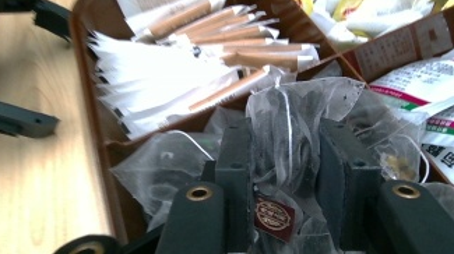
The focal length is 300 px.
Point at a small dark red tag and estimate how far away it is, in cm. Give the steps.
Location: (274, 214)
Edge pixels: (268, 233), (278, 202)
Apparent size = √((278 - 268)² + (233 - 202)²) = 33 px
Actual size ≈ 1.1 cm
Distance = focal length · actual size / apparent size = 300 · 1.1 / 33 = 10.0 cm
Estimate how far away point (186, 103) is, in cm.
15.1
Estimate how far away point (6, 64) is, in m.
0.251
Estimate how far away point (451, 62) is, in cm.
17.8
